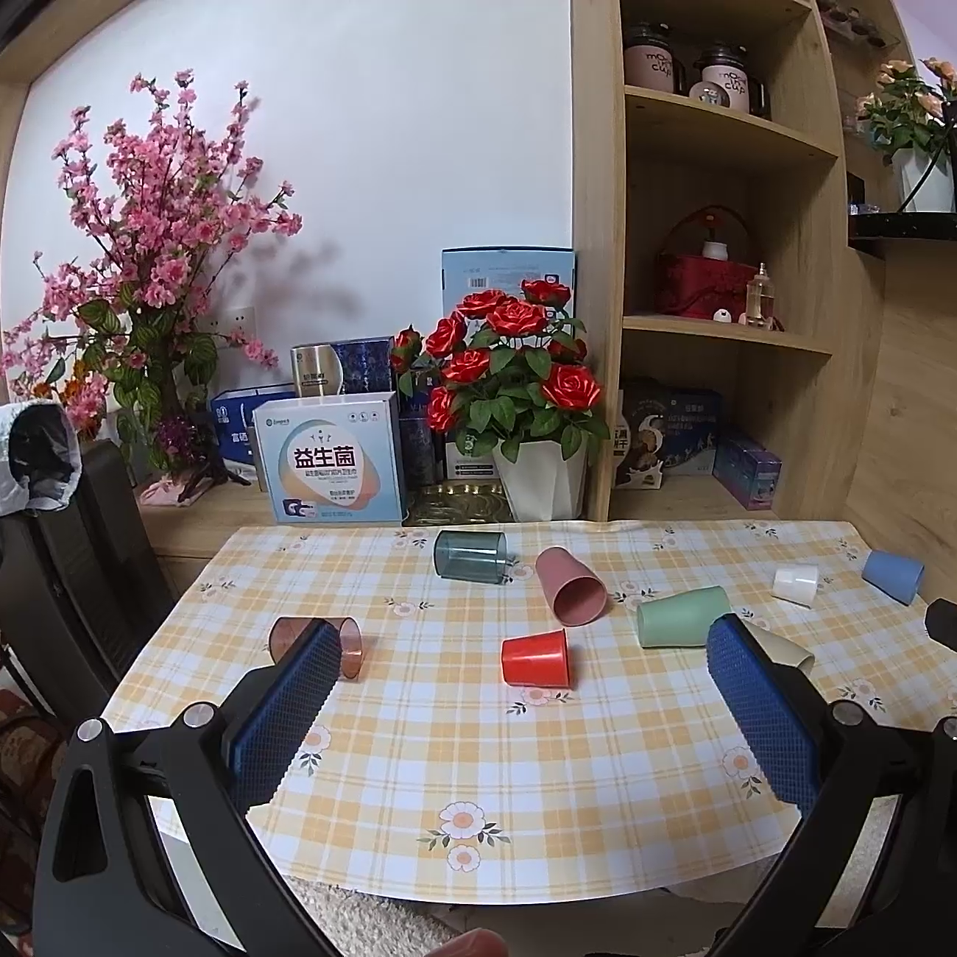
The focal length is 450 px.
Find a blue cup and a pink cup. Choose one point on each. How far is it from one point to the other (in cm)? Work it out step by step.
Blue cup: pixel (898, 576), depth ≈ 53.0 cm
Pink cup: pixel (570, 603), depth ≈ 58.2 cm
Gap across the image ≈ 54.1 cm
Depth gap = 58.2 - 53.0 = 5.2 cm
Straight-line distance = sqrt(gap across the image^2 + depth gap^2) = sqrt(54.1^2 + 5.2^2) = 54.3 cm
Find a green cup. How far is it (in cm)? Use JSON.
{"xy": [681, 619], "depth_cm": 48.4}
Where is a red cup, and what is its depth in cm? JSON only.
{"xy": [538, 659], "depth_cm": 43.5}
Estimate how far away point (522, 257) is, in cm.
83.6
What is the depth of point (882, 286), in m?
0.582
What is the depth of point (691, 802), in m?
0.317
